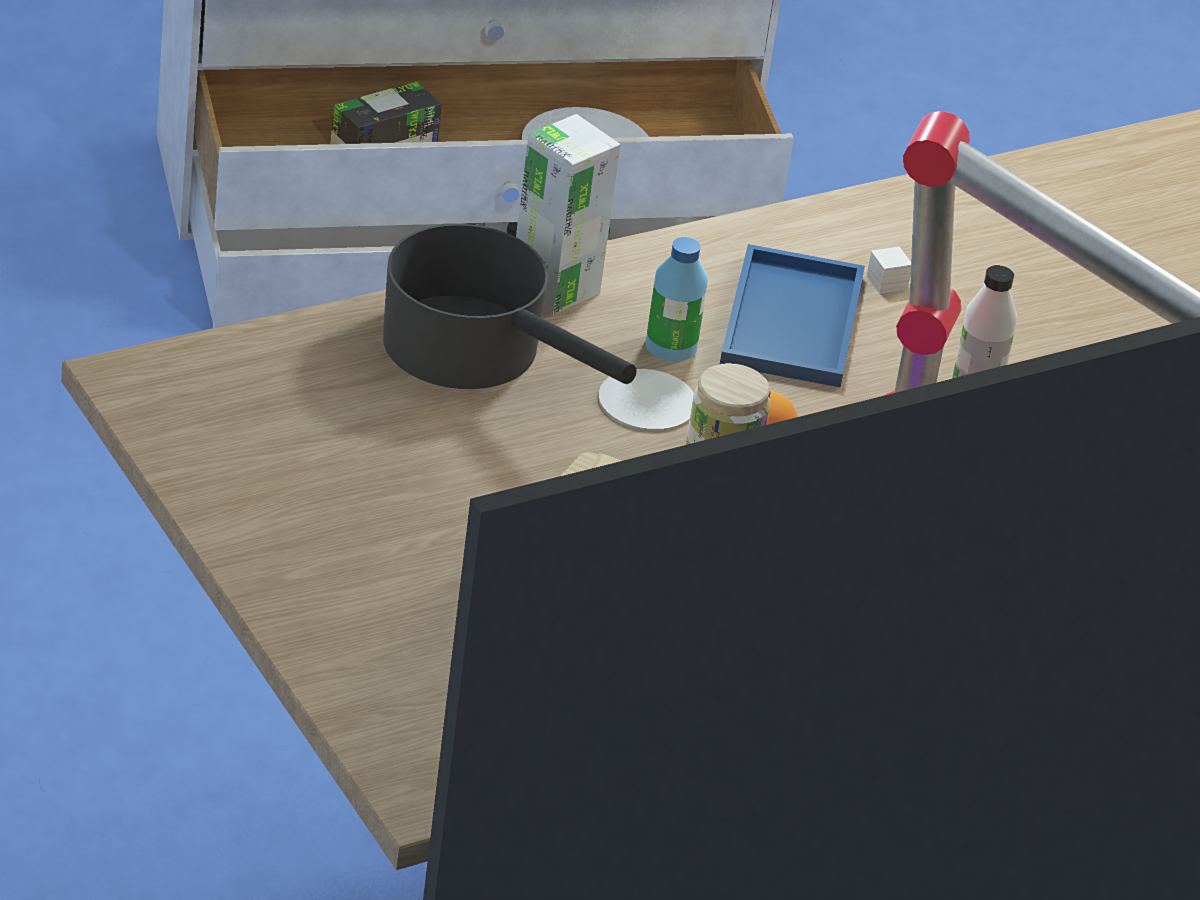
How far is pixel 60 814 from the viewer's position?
492.2 cm

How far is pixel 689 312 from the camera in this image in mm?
4364

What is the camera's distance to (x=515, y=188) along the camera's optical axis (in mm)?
5668

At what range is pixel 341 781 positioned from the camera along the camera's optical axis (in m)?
3.847

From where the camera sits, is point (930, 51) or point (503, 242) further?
point (930, 51)

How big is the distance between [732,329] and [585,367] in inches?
6.79

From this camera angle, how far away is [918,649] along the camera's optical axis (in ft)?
12.504

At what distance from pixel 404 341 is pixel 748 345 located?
385 millimetres

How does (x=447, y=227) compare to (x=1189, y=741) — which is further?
(x=447, y=227)

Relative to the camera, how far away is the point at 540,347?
4.394m

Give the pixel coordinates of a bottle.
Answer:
(677, 303)

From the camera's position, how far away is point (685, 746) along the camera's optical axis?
372.8cm

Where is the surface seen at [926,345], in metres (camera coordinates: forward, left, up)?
(4.236, -0.337, 0.108)

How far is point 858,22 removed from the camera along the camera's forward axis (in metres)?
6.565

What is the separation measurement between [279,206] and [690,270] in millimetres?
1409

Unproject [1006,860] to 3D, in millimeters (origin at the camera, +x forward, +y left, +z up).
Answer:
(4084, -404, -408)

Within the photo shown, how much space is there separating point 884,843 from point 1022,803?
16.2 centimetres

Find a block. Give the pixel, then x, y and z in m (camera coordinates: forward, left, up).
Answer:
(889, 270), at (4.527, -0.319, 0.198)

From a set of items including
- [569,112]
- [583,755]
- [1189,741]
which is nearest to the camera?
[583,755]
